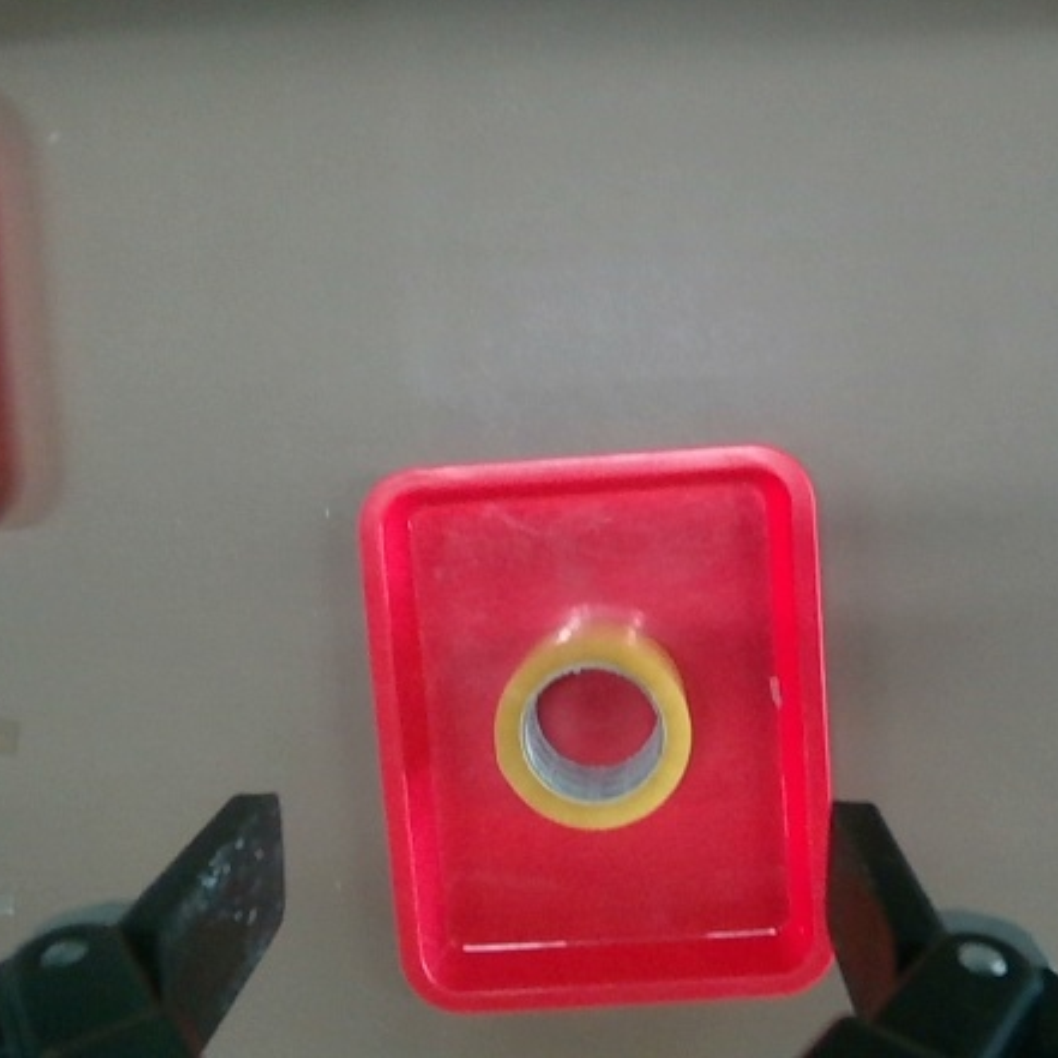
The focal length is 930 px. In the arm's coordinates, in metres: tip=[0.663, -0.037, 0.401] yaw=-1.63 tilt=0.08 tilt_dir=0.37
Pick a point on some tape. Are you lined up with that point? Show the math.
Tape: at (593, 732)
Going straight down, the gripper lands at: (623, 555)
Error right in the picture: about -0.020 m
Error up in the picture: about -0.112 m
Picture right, in the arm's axes = (cos(yaw), sin(yaw)) = (cos(-1.63), sin(-1.63)) = (-0.059, -0.998)
Picture up, in the arm's axes = (-sin(yaw), cos(yaw)) = (0.998, -0.059)
Move = error right * picture right + error up * picture up = -0.020 * (-0.059, -0.998) + (-0.112) * (0.998, -0.059) = (-0.111, 0.027) m
New position = tip + move = (0.663, -0.037) + (-0.111, 0.027) = (0.552, -0.010) m
Distance to move = sqrt((-0.111)^2 + 0.027^2) = 0.114 m
Lined up (within 0.02 m)? 0.114 >= 0.02, so no
